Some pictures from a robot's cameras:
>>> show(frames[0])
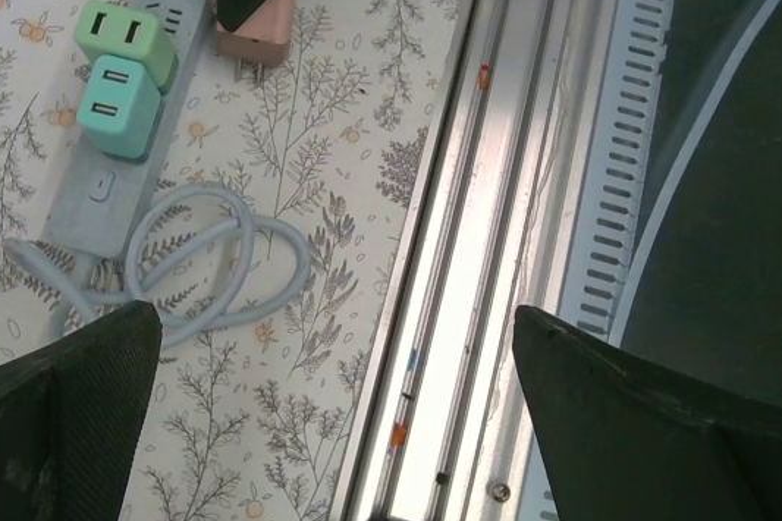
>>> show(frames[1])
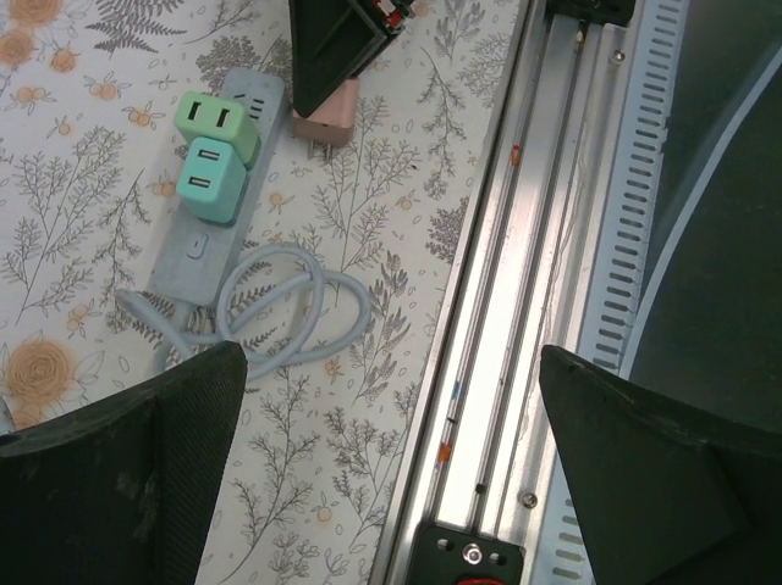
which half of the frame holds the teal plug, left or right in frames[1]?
Left
